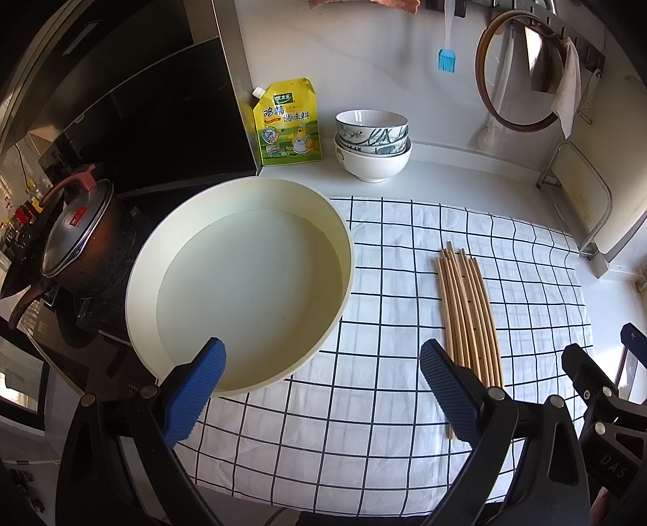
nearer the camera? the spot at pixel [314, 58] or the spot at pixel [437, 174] spot at pixel [314, 58]
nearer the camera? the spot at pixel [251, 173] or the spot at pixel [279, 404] spot at pixel [279, 404]
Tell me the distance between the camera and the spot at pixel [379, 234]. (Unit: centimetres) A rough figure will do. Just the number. 35
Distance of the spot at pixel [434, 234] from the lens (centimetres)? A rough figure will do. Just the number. 35
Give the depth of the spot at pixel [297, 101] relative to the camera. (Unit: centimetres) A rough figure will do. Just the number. 39
